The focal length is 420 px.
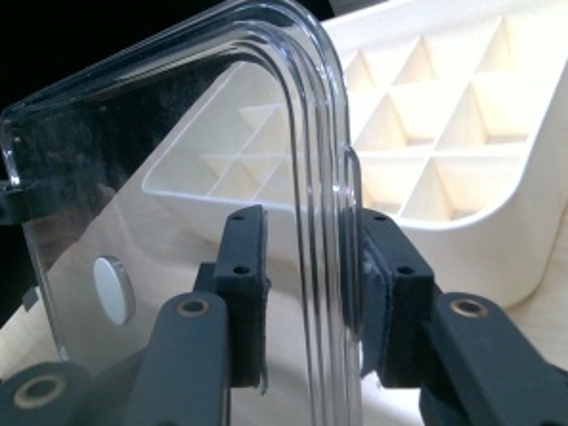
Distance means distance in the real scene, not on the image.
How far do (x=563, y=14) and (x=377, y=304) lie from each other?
0.874 feet

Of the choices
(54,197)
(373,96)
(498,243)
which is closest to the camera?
(498,243)

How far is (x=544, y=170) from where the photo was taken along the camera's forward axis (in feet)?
0.57

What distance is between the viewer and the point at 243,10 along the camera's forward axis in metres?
0.10

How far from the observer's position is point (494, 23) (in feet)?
0.92

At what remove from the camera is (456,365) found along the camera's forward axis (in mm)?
62

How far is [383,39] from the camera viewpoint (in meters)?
0.34

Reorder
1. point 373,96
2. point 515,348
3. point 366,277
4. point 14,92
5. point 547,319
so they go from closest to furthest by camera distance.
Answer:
point 515,348 < point 366,277 < point 547,319 < point 373,96 < point 14,92

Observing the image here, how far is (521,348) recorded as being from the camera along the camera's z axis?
0.204 feet

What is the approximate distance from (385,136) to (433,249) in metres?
0.14

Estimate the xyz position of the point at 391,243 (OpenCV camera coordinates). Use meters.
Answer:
(0.022, 0.006, 0.087)

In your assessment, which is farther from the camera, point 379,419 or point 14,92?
point 14,92

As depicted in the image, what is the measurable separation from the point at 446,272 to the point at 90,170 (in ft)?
0.62

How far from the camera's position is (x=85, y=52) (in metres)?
1.18

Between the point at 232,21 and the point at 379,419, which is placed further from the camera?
the point at 379,419

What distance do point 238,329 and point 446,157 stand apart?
18.0cm

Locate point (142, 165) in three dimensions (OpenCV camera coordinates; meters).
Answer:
(-0.070, -0.024, 0.202)

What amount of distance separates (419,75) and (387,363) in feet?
0.92

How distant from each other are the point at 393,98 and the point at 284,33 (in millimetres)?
216

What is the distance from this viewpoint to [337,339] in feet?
0.31

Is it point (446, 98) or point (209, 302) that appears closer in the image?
point (209, 302)

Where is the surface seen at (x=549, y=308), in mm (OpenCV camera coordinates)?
(121, 44, 192)

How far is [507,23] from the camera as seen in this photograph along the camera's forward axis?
276mm
